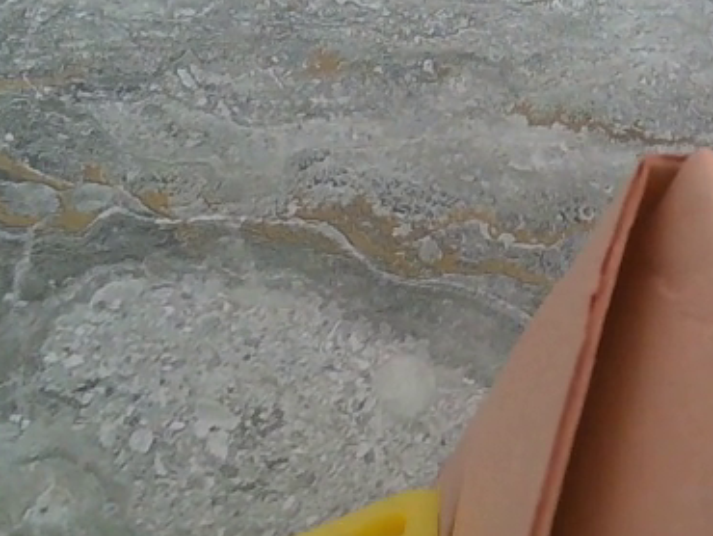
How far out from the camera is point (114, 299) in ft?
0.48

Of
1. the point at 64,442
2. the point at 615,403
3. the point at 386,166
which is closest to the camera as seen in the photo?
the point at 615,403

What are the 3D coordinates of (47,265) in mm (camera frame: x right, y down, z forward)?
(-57, -1, 147)

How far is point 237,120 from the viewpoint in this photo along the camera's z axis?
0.536ft

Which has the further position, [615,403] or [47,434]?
[47,434]

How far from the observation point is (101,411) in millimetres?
138

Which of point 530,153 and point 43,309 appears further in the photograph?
point 530,153

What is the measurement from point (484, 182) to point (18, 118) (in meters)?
0.10

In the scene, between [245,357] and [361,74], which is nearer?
[245,357]

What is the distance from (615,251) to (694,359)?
1.6cm

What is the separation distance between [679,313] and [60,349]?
0.11 meters

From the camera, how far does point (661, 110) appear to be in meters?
0.18

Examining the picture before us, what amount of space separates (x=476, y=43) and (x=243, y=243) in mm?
75

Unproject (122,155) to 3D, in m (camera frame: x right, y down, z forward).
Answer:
(-0.046, -0.023, 0.157)

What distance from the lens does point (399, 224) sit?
0.16 metres

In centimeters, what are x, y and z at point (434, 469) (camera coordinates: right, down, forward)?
(1.5, 3.7, 14.0)

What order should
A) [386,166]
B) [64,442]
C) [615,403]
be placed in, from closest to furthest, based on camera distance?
[615,403] < [64,442] < [386,166]

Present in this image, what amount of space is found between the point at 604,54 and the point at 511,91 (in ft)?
0.09

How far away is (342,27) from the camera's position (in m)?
0.18

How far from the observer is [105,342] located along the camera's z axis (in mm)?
143

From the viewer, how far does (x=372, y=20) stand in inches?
6.99

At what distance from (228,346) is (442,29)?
0.09 m

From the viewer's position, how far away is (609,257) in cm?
7.8
